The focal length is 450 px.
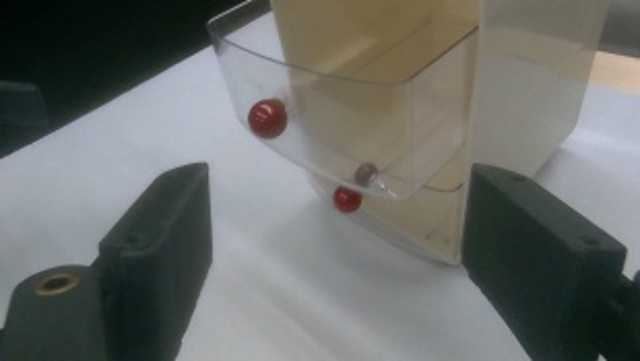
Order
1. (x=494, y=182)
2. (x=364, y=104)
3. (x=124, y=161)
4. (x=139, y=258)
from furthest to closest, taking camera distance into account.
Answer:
1. (x=124, y=161)
2. (x=364, y=104)
3. (x=494, y=182)
4. (x=139, y=258)

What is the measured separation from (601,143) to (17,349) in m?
0.392

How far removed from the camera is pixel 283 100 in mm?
189

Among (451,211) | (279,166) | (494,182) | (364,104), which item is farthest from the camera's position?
(279,166)

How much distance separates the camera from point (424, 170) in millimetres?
188

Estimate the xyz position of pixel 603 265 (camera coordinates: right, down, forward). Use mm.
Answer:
(42, 13, 69)

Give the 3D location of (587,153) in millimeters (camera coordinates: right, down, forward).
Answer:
(199, -20, 344)

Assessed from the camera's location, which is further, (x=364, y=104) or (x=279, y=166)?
(x=279, y=166)

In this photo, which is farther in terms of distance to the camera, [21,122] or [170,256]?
[21,122]

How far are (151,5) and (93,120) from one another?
180mm

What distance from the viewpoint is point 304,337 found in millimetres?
271

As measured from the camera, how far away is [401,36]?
1.099ft

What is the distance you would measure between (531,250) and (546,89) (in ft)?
0.683

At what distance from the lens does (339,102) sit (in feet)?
0.553

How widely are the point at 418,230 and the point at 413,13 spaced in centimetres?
16.6

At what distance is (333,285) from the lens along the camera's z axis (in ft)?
0.966

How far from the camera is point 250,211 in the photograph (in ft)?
1.157

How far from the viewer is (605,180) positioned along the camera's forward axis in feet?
1.063

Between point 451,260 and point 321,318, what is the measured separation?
0.086 metres

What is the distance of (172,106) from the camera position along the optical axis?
1.611 feet

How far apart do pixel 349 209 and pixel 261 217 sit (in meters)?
0.104

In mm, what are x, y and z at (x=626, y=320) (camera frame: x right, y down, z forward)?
(44, 20, 67)
